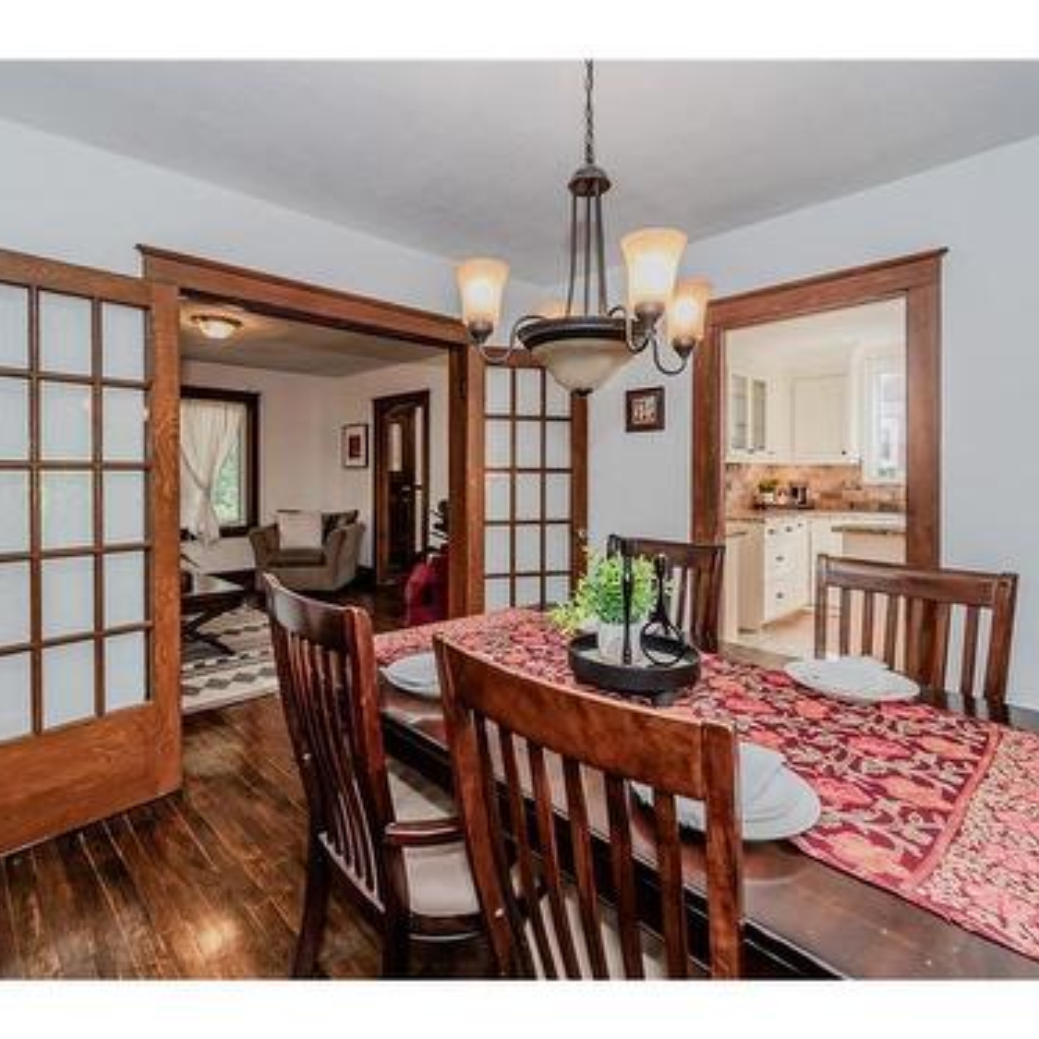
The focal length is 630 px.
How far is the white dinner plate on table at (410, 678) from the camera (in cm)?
151.1
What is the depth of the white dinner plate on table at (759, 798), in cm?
90.7
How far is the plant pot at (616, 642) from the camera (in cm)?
149.6
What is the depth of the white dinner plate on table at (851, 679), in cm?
144.8
